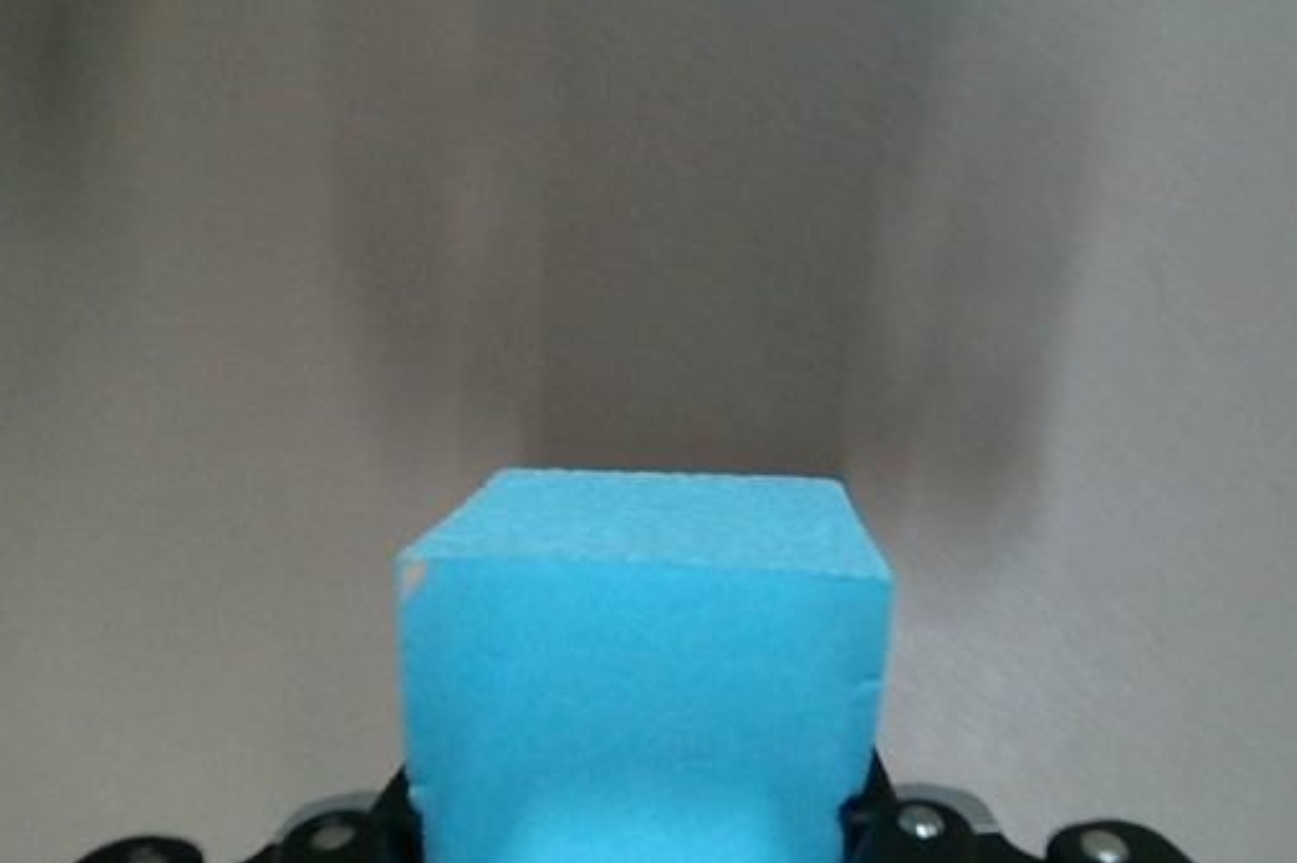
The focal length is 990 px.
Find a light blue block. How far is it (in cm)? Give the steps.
Location: (642, 657)
Opposite edges: (407, 723), (874, 723)
Size in the image = 874 − 407 = 467 px
Real size ≈ 5.5 cm
Depth = focal length × real size / size in the image = 990 × 5.5 / 467 = 11.7 cm
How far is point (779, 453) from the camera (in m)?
0.194
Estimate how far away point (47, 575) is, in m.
0.221
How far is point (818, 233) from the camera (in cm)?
18.7
